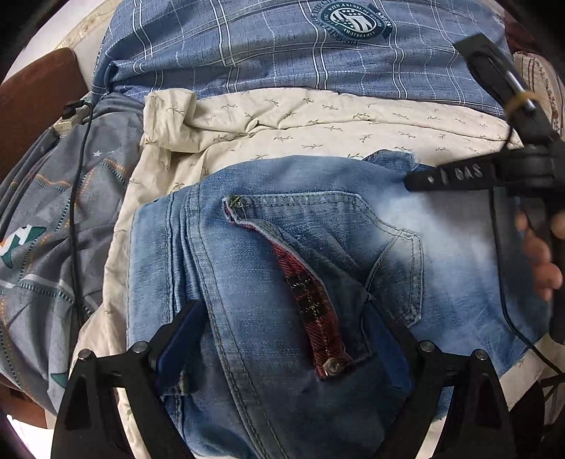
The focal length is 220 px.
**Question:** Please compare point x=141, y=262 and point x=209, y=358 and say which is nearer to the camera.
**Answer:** point x=209, y=358

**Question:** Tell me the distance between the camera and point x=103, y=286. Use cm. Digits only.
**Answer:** 12.6

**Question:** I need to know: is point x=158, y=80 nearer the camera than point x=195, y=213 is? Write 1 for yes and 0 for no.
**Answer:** 0

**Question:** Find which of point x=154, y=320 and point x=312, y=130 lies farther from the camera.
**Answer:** point x=312, y=130

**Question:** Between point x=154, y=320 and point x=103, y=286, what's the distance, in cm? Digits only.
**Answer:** 7.5

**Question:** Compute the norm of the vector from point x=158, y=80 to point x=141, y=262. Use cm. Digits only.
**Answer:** 36.1

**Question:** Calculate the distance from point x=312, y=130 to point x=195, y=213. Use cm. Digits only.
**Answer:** 21.8

